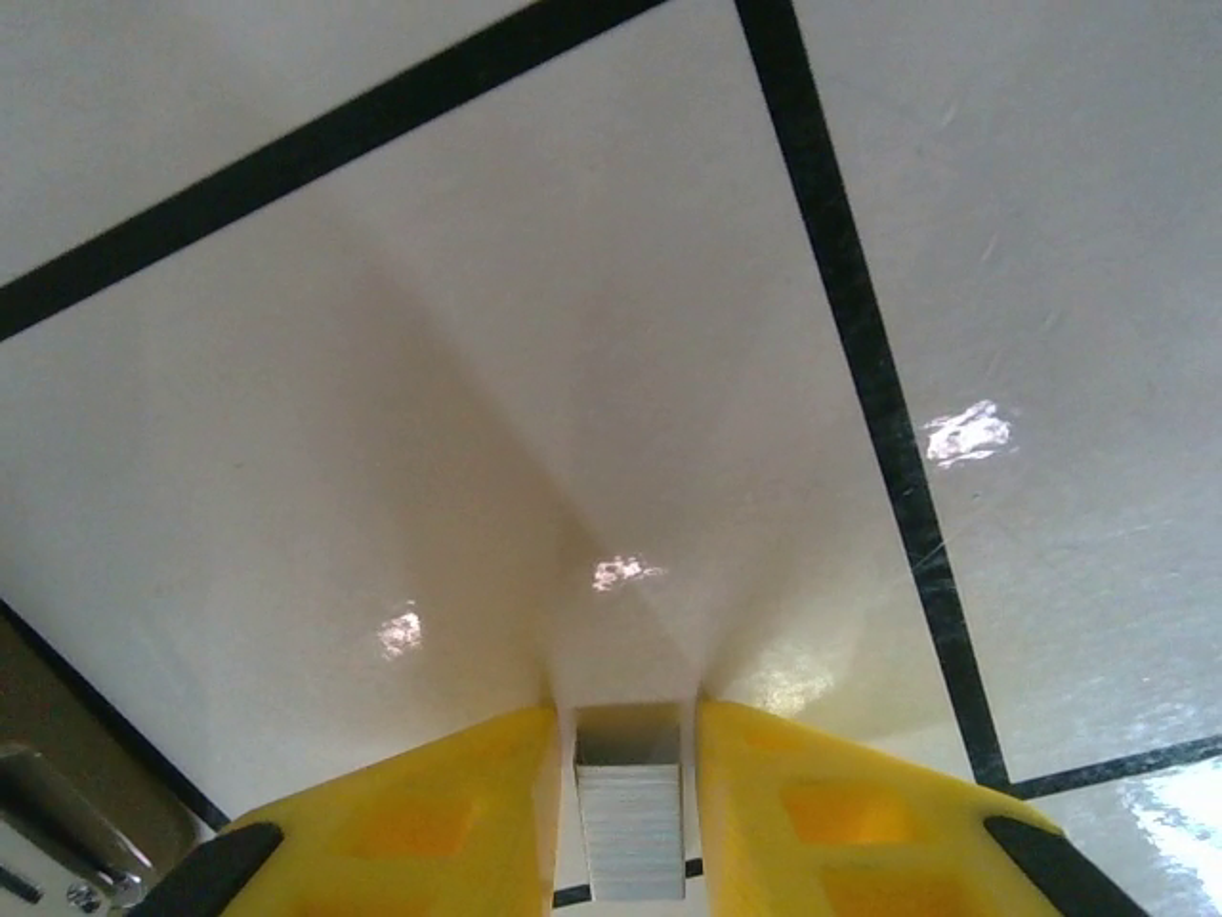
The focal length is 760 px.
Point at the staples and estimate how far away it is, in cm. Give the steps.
Position in the image: (631, 831)
Opposite edges: (580, 803), (683, 802)
Apparent span = √((683 − 580)² + (803 − 802)²) = 103 px
Real span ≈ 1.3 cm
Depth = focal length × real span / apparent span = 760 × 1.3 / 103 = 9.6 cm
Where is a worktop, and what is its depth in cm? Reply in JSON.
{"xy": [573, 383], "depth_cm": 7.1}
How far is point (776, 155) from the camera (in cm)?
6.1
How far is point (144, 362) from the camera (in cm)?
7.1
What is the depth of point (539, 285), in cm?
6.7
